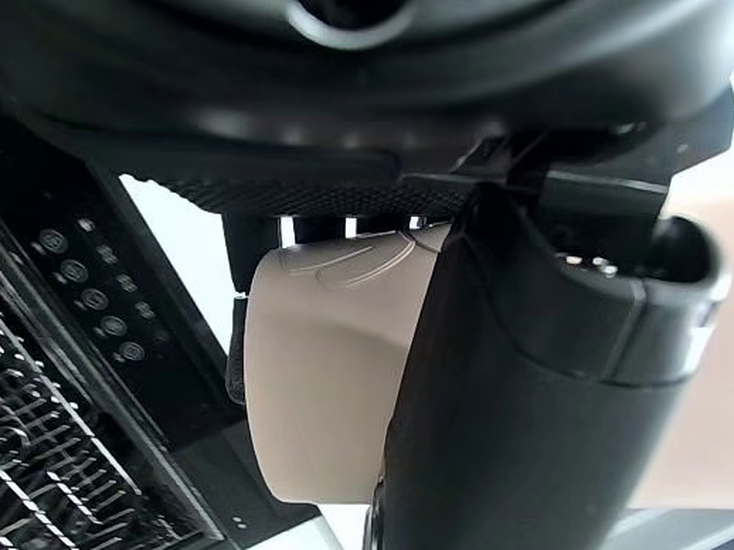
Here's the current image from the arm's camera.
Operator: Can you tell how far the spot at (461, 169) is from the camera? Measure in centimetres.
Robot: Close to 7.3 cm.
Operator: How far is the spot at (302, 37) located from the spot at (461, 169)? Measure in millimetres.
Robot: About 35 mm.
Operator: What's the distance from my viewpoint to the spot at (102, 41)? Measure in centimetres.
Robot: The depth is 4.8 cm.
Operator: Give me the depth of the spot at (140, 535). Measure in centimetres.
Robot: 43.9 cm, roughly.
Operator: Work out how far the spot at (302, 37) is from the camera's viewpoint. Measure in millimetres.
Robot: It's 47 mm away.
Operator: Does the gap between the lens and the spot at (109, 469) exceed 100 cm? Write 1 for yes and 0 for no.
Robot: 0
